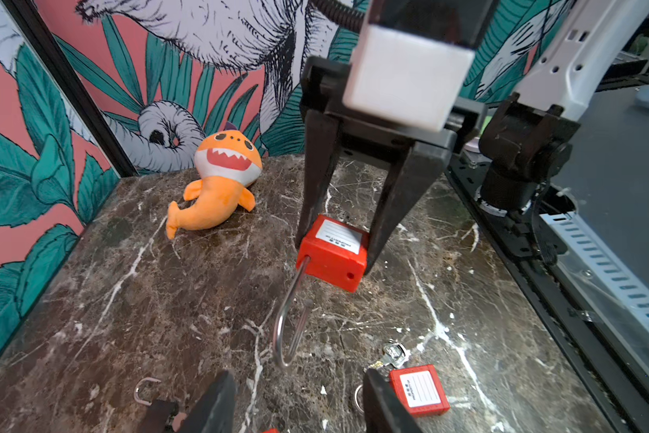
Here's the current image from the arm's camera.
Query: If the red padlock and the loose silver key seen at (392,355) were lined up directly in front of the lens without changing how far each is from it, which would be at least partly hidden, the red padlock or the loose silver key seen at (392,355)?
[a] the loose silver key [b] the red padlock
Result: a
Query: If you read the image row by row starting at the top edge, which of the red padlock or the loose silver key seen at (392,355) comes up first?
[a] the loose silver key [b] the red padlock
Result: b
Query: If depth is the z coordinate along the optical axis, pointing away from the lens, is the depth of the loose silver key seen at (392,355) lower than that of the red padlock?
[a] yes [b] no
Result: b
